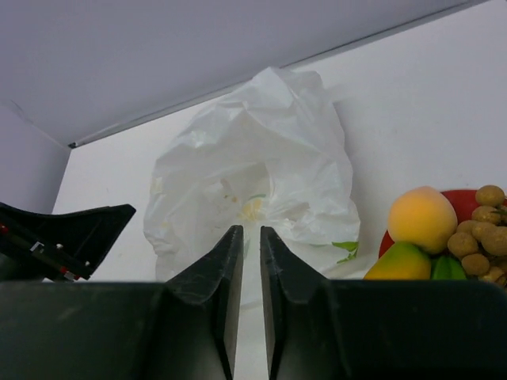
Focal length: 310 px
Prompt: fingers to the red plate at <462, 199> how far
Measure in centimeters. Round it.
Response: 38 centimeters

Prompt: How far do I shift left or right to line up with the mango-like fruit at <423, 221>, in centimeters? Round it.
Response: right 20 centimeters

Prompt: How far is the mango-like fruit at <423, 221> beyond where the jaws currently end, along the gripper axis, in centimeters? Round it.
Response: 12 centimeters

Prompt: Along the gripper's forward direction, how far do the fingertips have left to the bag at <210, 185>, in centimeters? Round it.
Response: 24 centimeters

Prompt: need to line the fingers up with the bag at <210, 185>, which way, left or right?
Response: left

